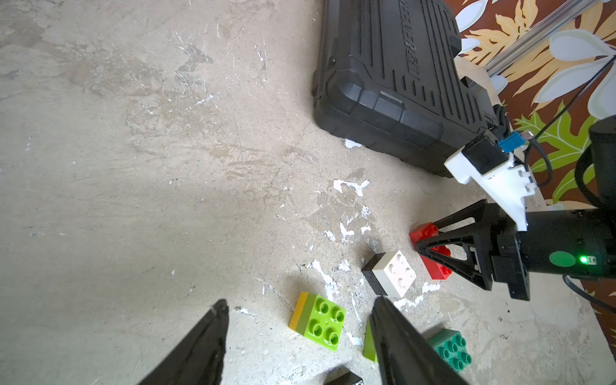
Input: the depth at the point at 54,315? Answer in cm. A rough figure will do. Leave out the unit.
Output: 15
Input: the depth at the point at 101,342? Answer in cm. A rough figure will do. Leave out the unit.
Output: 15
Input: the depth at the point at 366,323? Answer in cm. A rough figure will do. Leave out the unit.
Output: 23
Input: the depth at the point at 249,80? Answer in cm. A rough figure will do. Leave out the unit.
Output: 28
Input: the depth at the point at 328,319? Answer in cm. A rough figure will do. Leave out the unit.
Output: 18
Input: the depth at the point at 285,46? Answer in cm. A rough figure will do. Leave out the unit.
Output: 32
